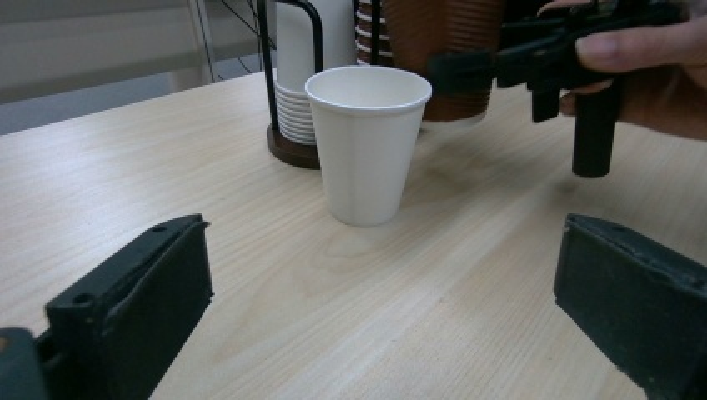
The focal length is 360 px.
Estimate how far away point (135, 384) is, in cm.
6.1
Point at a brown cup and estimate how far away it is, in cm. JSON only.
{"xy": [436, 27], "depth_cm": 22.7}
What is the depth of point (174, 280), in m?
0.072
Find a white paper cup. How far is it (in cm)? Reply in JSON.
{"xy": [372, 120], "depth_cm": 19.8}
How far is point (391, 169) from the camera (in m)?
0.225
